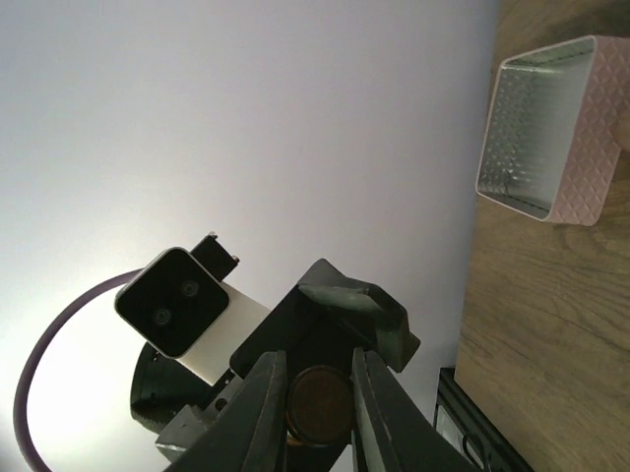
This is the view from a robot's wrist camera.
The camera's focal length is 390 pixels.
Depth comparison of pixel (626,133) and pixel (429,360): the farther is pixel (429,360).
Relative to the camera, pixel (28,200) sits at a depth of sixty-six centimetres.
The z-distance from the camera to pixel (339,279) is sixteen centimetres.
From where the picture was taken, pixel (411,118) is about sixty-eight centimetres away.
Seen from the camera, pixel (296,344) lies at a depth of nineteen centimetres.
The straight-line distance between pixel (626,133) and pixel (296,344) is thirty-three centimetres.
From where the picture was taken, pixel (421,312) is about seventy-two centimetres away.
